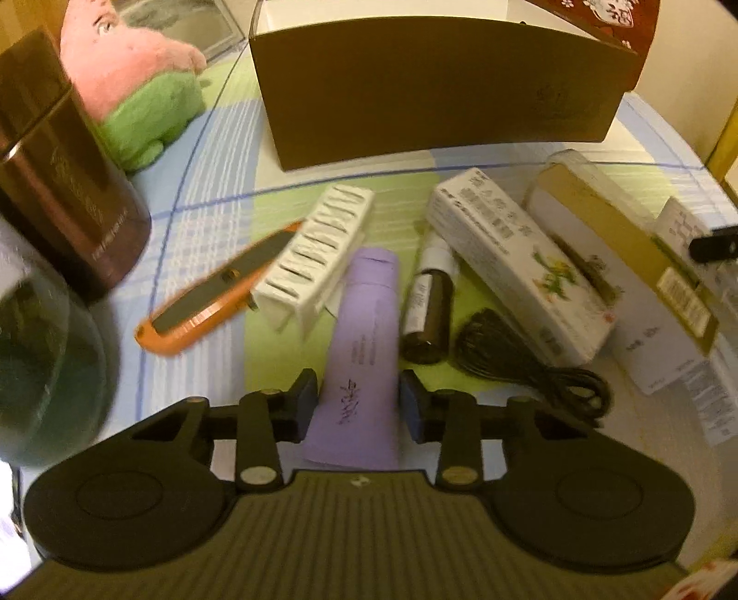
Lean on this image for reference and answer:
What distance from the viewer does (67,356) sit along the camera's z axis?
12.6cm

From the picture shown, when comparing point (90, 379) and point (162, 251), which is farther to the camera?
point (162, 251)

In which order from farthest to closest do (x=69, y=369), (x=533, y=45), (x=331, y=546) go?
(x=533, y=45) → (x=69, y=369) → (x=331, y=546)

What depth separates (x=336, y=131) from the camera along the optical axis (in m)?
0.240

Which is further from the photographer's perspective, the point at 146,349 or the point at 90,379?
the point at 146,349

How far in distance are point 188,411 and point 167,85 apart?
309 mm

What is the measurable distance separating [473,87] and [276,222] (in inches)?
7.19

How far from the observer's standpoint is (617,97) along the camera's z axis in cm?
22.8

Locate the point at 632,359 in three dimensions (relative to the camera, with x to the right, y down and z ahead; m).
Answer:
(0.161, 0.039, 0.153)

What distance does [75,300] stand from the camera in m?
0.152

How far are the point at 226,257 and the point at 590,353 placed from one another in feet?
0.761

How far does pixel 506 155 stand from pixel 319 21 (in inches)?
11.59

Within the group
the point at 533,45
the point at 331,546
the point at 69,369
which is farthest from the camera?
the point at 533,45

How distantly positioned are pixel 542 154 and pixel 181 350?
0.333 metres

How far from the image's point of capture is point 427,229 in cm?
21.1

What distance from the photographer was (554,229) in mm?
173

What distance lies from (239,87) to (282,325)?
1.138 feet

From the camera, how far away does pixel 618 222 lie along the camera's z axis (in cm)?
15.0

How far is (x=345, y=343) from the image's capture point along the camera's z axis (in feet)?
0.493

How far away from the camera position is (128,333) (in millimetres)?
196

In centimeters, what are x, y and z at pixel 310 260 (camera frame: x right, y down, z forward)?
(-2.4, -1.6, 16.5)

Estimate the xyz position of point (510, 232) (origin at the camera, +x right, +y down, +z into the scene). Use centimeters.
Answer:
(8.1, -3.3, 17.1)

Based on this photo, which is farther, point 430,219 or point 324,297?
point 430,219
